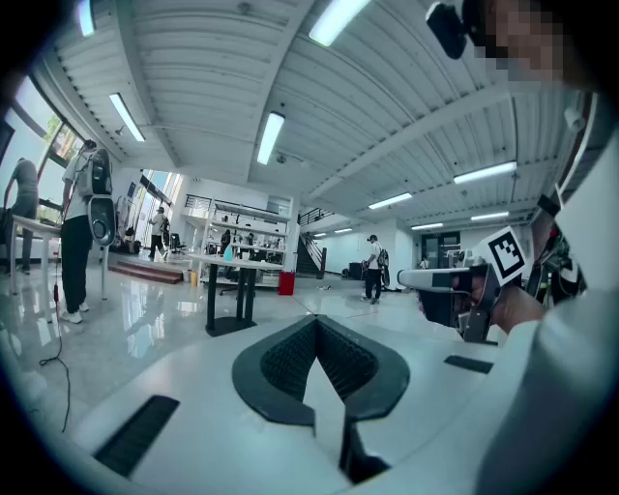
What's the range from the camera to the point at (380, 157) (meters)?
2.149 meters
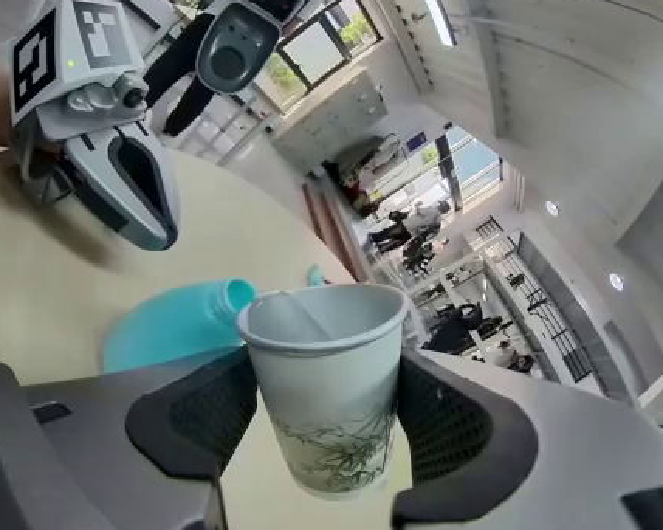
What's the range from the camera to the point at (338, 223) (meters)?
3.376 meters
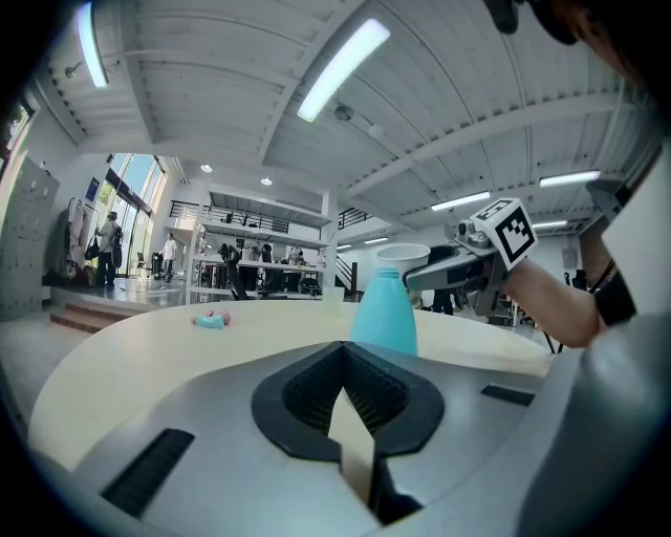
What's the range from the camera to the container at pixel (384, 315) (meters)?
0.149 meters
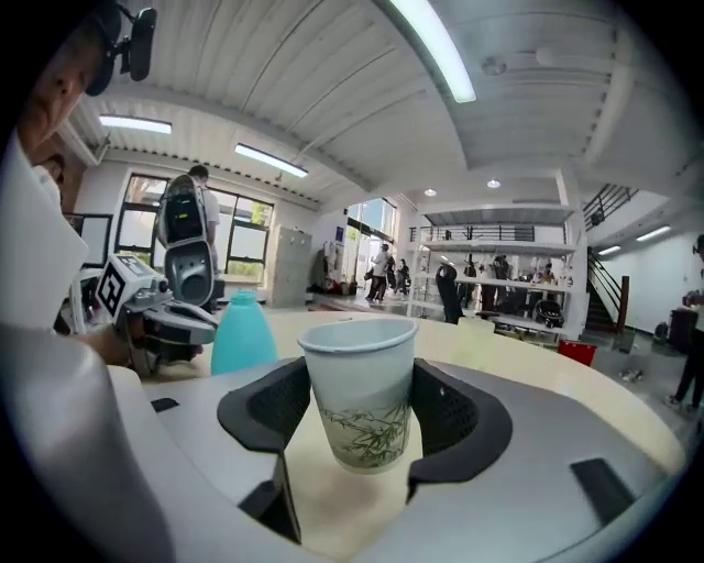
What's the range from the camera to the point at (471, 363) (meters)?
0.280 meters
